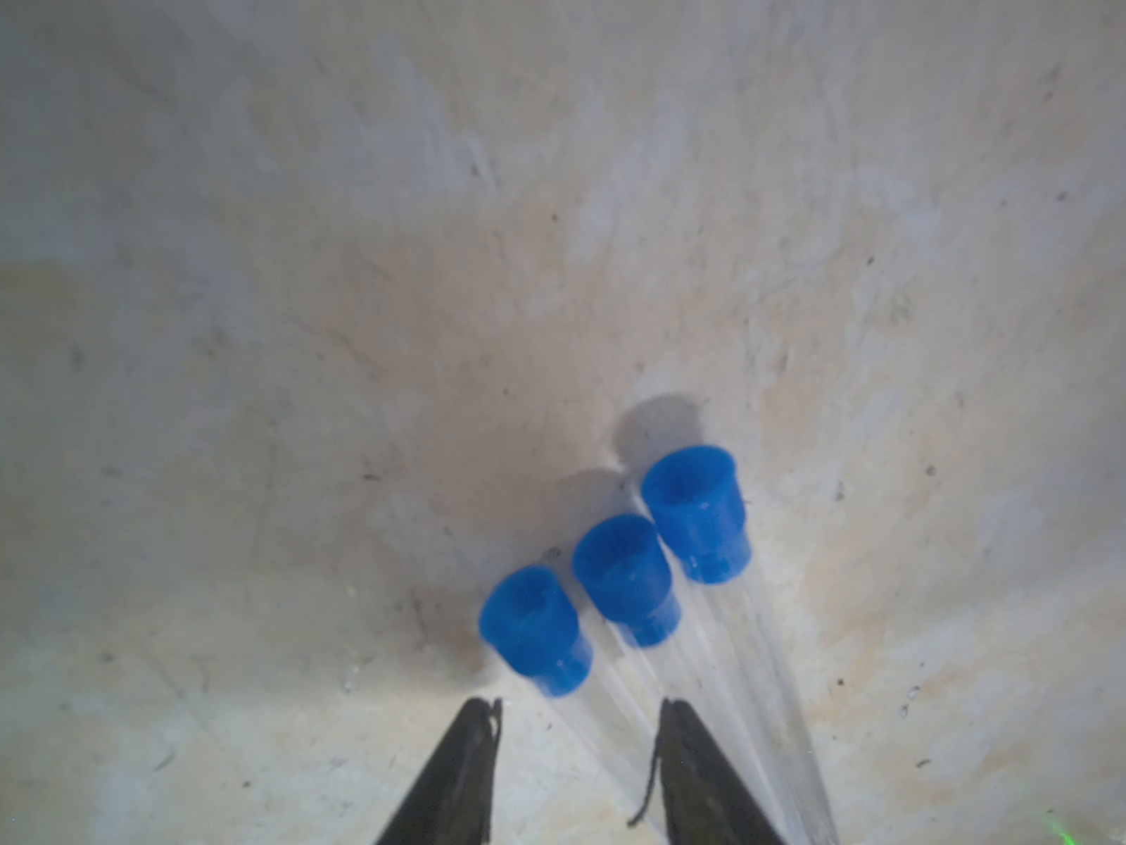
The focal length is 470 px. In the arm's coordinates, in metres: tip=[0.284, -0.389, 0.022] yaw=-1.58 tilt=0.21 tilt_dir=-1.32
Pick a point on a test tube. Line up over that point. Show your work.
Test tube: at (689, 491)
Spot straight below the gripper: (554, 682)
Error right in the image ≈ 0.021 m
Error up in the image ≈ 0.047 m
Image right, in the arm's axes = (cos(yaw), sin(yaw)) = (cos(-1.58), sin(-1.58)) = (-0.009, -1.000)
Image up, in the arm's axes = (-sin(yaw), cos(yaw)) = (1.000, -0.009)
Move = error right * image right + error up * image up = 0.021 * (-0.009, -1.000) + 0.047 * (1.000, -0.009) = (0.047, -0.021) m
Goal = tip + move = (0.284, -0.389) + (0.047, -0.021) = (0.331, -0.410) m
Length of the move = sqrt(0.047^2 + (-0.021)^2) = 0.051 m
Lined up before moving (within 0.02 m)? 0.051 >= 0.02, so no
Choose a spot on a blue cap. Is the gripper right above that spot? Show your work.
Blue cap: at (529, 620)
Spot straight below the gripper: (554, 682)
Error right in the image ≈ -0.006 m
Error up in the image ≈ 0.028 m
Image right, in the arm's axes = (cos(yaw), sin(yaw)) = (cos(-1.58), sin(-1.58)) = (-0.009, -1.000)
Image up, in the arm's axes = (-sin(yaw), cos(yaw)) = (1.000, -0.009)
Move = error right * image right + error up * image up = -0.006 * (-0.009, -1.000) + 0.028 * (1.000, -0.009) = (0.028, 0.006) m
Goal = tip + move = (0.284, -0.389) + (0.028, 0.006) = (0.312, -0.383) m
Length of the move = sqrt(0.028^2 + 0.006^2) = 0.029 m
Lined up (within 0.02 m)? 0.029 >= 0.02, so no
